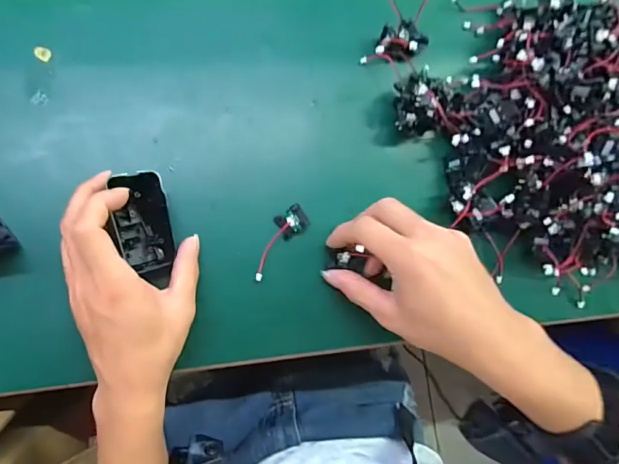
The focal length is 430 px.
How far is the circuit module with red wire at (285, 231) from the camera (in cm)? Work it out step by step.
Opposite edges: (308, 217), (255, 280)
Real size ~ 6.5 cm
Size in the image = sqrt((308 - 255)**2 + (280 - 217)**2) = 82 px
Distance from the camera = focal length * real size / size in the image = 430 * 6.5 / 82 = 34.1 cm
